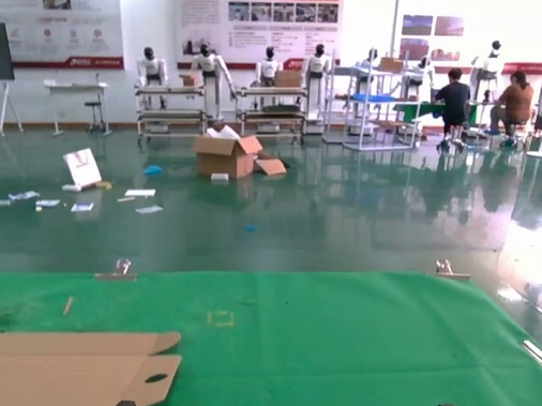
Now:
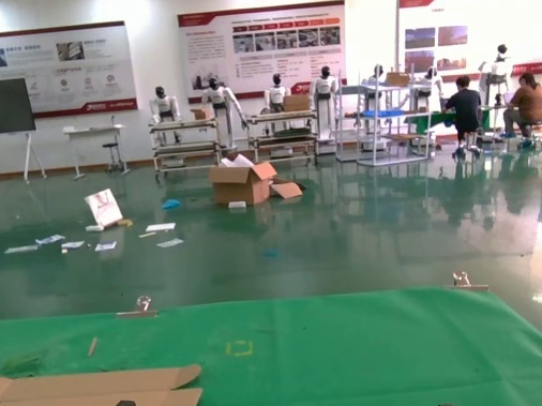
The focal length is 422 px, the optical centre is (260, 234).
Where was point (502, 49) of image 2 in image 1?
[496, 46]
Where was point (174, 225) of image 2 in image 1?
[154, 192]
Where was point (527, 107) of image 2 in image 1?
[514, 106]
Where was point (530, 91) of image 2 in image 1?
[519, 91]
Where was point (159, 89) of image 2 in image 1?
[147, 50]
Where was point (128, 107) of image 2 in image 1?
[113, 66]
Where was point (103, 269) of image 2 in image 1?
[78, 230]
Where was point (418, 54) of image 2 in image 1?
[413, 41]
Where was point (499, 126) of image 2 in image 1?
[485, 123]
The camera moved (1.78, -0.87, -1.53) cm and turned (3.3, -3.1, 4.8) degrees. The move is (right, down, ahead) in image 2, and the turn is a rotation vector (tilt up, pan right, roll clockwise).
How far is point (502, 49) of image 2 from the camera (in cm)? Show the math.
Match in image 1: (496, 46)
Lens distortion: small
Corrected for the turn = (496, 46) rotated by (-3.3, 3.1, -4.8) degrees = (505, 49)
Disparity in x = 505 - 502 = 3 px, too small to triangulate
Estimated depth: about 602.3 cm
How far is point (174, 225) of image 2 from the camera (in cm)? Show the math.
Match in image 1: (154, 192)
Lens distortion: small
Corrected for the turn = (154, 192) rotated by (-3.3, 3.1, -4.8) degrees = (176, 225)
Disparity in x = 176 - 174 = 2 px, too small to triangulate
Estimated depth: about 404.9 cm
